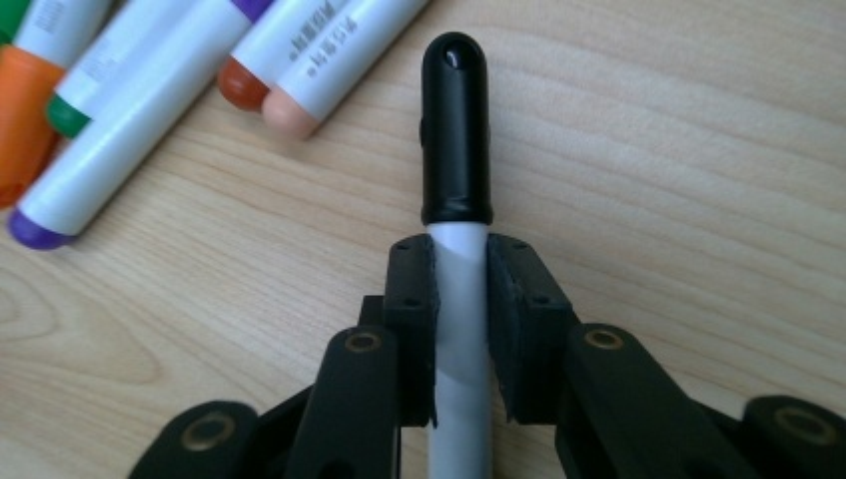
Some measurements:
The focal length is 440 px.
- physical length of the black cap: 4 cm
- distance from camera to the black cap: 9 cm
